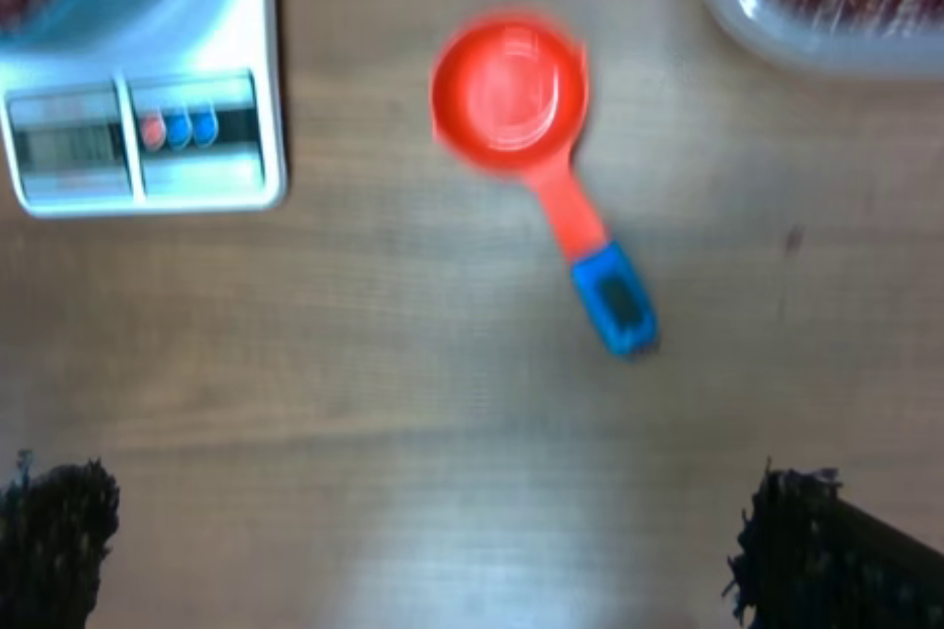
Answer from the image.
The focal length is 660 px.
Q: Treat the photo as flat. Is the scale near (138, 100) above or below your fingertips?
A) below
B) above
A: B)
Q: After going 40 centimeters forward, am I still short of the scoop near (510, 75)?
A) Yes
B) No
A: B)
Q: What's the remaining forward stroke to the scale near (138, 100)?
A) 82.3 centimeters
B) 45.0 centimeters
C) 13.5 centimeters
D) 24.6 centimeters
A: D)
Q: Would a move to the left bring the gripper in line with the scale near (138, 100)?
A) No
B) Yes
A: B)
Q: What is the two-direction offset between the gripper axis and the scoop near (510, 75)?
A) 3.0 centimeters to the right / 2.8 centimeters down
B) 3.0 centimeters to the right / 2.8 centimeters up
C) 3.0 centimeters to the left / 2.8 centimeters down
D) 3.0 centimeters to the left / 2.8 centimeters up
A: B)
